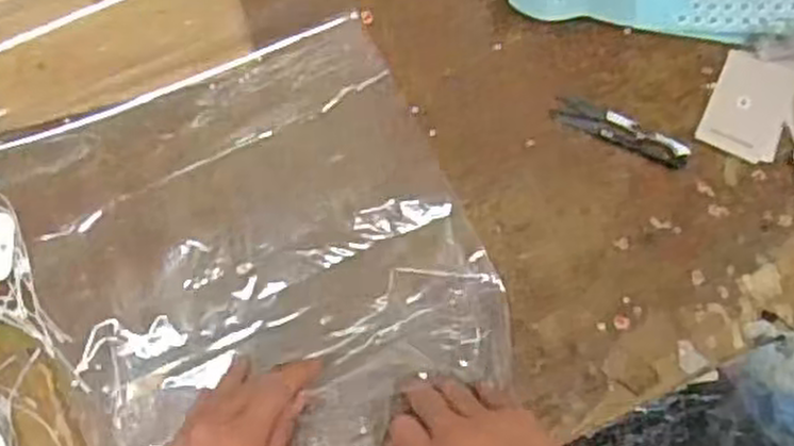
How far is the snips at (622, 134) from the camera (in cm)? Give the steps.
Edges: (556, 105), (689, 159)
Actual size ≈ 10.7 cm
Apparent size = sqrt((689 - 556)^2 + (159 - 105)^2) = 144 px
Focal length ≈ 820 px
Distance from the camera = focal length * actual size / apparent size = 820 * 10.7 / 144 = 60.9 cm
